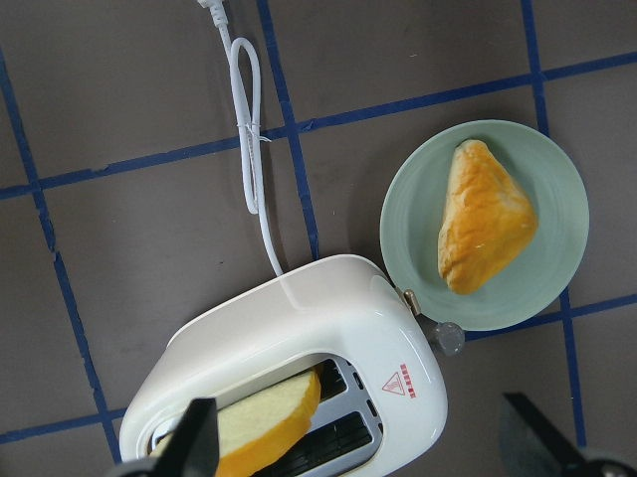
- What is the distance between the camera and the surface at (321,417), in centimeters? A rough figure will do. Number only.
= 31
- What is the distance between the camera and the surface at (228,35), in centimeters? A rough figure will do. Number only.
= 41
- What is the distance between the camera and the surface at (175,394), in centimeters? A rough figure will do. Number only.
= 30
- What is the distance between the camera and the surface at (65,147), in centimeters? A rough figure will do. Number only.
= 43
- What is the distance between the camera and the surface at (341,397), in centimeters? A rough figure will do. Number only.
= 31
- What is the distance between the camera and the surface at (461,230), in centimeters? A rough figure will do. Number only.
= 41
